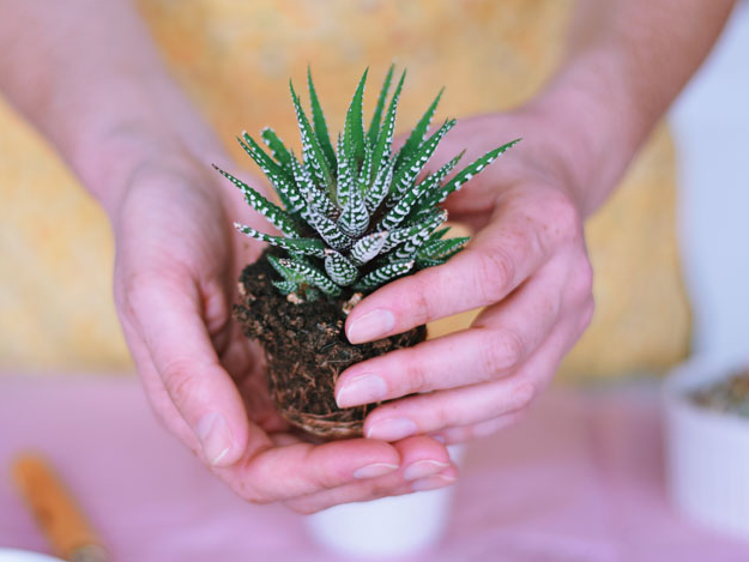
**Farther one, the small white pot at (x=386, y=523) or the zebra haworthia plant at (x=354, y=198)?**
small white pot

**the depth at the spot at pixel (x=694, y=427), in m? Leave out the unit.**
0.588

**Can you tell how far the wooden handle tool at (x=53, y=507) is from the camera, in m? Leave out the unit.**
0.592

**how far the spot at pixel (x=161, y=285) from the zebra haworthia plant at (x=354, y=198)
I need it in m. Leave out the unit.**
0.077

